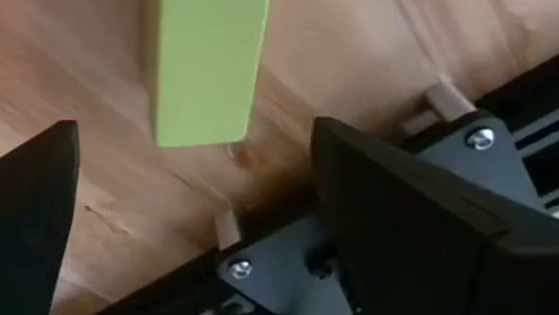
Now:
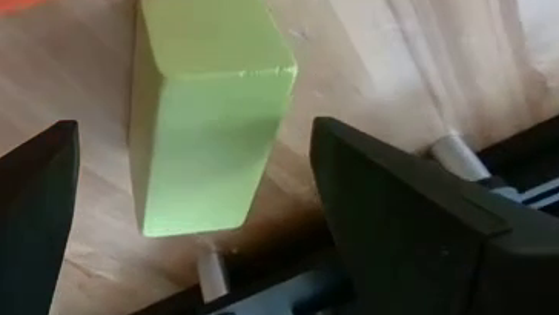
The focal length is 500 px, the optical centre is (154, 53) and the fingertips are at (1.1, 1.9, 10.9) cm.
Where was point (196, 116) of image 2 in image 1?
[193, 11]
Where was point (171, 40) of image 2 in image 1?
out of view
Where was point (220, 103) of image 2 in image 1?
[213, 1]
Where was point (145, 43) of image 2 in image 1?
out of view
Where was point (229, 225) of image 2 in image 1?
[233, 138]
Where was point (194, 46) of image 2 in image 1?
out of view
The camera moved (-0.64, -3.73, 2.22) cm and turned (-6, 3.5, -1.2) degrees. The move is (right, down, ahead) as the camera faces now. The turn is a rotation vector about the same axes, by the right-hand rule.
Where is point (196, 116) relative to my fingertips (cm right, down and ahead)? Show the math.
In image 1: (193, 11)
Lens distortion: small
Corrected for the turn = (193, 11) rotated by (6, -3.5, 1.2) degrees = (164, -42)
Disparity in y = -42 - 116 = -158 px
Pixels from centre = -42 - 53 = -95 px
Depth = (focal length · move down - pixels from centre · move ahead) / disparity = (500 · (-3.73) - (-95) · 2.22) / (-158) = (-1865 - (-210.9)) / (-158) = -1654.1 / (-158) = 10.5 cm
Right of the camera = (x - centre x) · depth / focal length = (196 - 154) · 10.5 / 500 = 0.9 cm
Down from the camera = (y - centre y) · depth / focal length = (116 - 53) · 10.5 / 500 = 1.3 cm
Offset = (right, down, depth) - fingertips = (0.9, 1.3, 10.5) - (1.1, 1.9, 10.9) = (-0.2, -0.6, -0.4) cm
Between the fingers? yes
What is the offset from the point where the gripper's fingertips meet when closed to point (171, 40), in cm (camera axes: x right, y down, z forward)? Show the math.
In image 1: out of view, so can't triangulate
Estimated depth ≈ 10.6 cm
Right of the camera = (x - centre x) · depth / focal length = (171 - 154) · 10.6 / 500 = 0.4 cm
Down from the camera = (y - centre y) · depth / focal length = (40 - 53) · 10.6 / 500 = -0.3 cm
Offset = (right, down, depth) - fingertips = (0.4, -0.3, 10.6) - (1.1, 1.9, 10.9) = (-0.7, -2.2, -0.3) cm
Between the fingers? no
